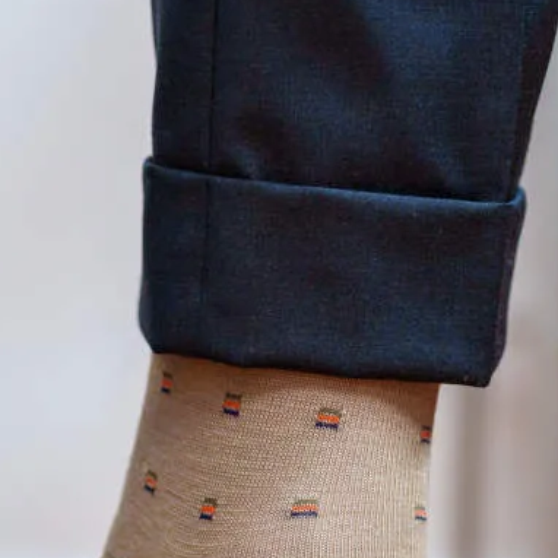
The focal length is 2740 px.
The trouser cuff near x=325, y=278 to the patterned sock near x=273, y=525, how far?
3.3 in
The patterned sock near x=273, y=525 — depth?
33.0 in
